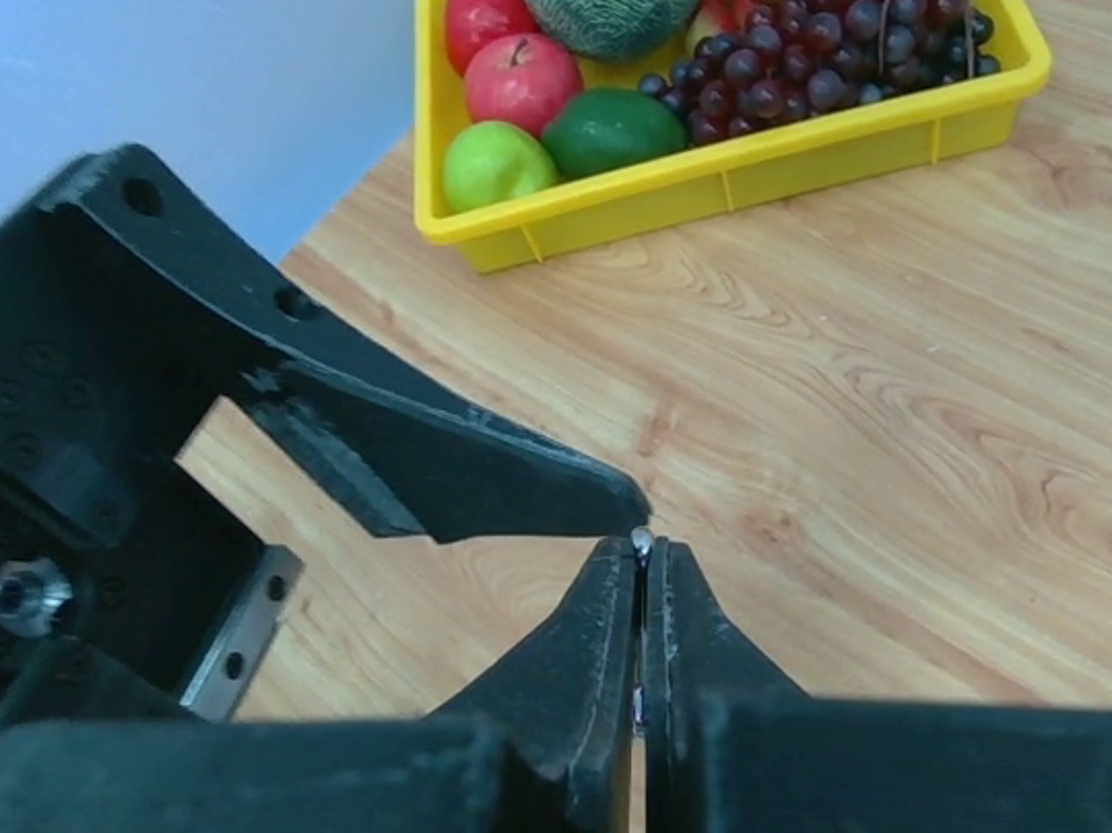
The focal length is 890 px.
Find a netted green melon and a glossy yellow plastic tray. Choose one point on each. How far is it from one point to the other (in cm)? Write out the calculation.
Netted green melon: pixel (613, 7), depth ~ 53.7 cm
Glossy yellow plastic tray: pixel (894, 135), depth ~ 50.9 cm
Gap in the image plane ~ 18.5 cm
Depth gap = 53.7 - 50.9 = 2.8 cm
Distance = sqrt(gap in the image plane**2 + depth gap**2) = sqrt(18.5**2 + 2.8**2) = 18.7 cm
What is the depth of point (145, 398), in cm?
17.1
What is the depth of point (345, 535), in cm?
51.8
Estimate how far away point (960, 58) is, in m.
0.512
